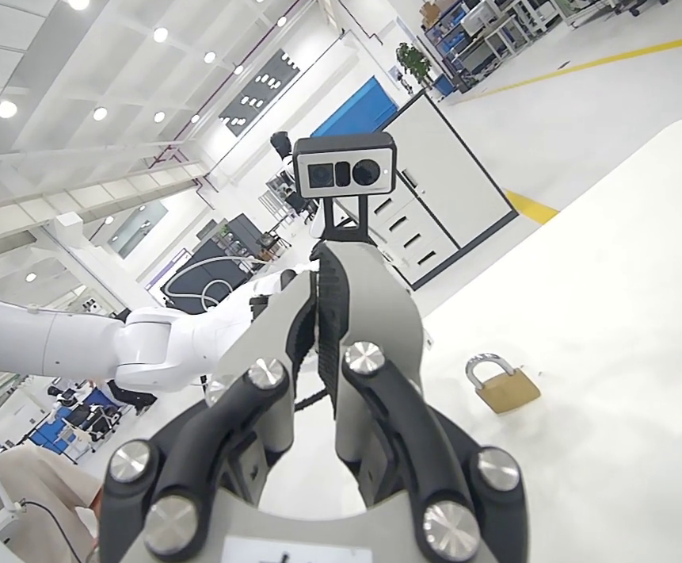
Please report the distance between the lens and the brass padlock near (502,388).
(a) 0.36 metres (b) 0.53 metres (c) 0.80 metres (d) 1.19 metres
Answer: a
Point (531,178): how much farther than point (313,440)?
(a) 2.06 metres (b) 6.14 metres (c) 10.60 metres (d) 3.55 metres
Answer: a
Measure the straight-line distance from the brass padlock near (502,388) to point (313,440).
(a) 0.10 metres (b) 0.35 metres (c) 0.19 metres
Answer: b
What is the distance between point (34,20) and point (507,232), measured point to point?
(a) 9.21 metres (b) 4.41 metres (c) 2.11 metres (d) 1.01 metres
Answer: b
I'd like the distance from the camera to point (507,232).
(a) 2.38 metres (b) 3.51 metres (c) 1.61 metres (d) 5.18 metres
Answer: a
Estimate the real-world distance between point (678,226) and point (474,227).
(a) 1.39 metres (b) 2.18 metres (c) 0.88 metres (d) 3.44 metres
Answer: b
